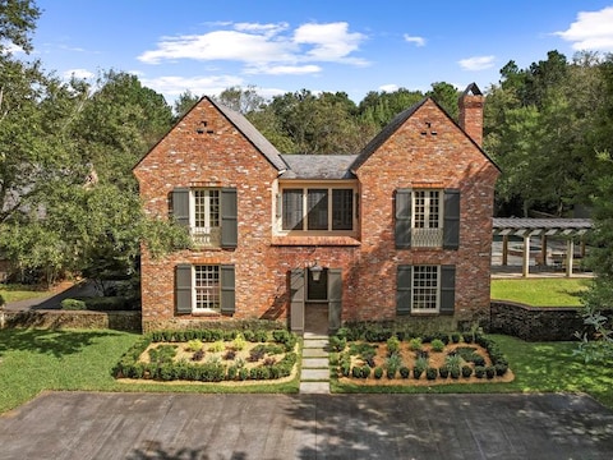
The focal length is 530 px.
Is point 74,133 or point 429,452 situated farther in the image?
point 74,133

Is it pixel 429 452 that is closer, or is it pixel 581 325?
pixel 429 452

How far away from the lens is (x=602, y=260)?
1652 cm

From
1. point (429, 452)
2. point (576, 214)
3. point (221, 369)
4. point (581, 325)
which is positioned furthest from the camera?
point (576, 214)

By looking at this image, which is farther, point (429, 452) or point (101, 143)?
point (101, 143)

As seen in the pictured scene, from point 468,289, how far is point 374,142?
7470 millimetres

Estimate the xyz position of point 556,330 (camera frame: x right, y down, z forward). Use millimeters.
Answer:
(9615, 3858, 20174)

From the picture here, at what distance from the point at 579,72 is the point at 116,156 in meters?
44.0

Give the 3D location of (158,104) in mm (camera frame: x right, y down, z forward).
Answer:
(-21990, -18804, 80599)

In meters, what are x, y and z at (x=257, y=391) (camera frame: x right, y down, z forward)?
(-1.49, 4.91, 16.27)

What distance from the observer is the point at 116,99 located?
20369mm

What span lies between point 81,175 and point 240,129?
19.4ft

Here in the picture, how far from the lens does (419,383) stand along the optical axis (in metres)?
16.5

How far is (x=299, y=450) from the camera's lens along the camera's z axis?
1284 centimetres

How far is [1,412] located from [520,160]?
1732 inches

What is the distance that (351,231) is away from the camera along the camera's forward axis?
23.5 meters

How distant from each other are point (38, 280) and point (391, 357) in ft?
72.7

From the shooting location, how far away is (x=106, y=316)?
72.2 ft

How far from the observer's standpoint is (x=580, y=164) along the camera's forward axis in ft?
140

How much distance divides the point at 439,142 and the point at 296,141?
4214 centimetres

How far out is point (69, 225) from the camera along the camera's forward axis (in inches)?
652

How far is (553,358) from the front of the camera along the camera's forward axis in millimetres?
18366

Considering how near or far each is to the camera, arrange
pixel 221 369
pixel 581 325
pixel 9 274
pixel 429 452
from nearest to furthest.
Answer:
1. pixel 429 452
2. pixel 221 369
3. pixel 581 325
4. pixel 9 274
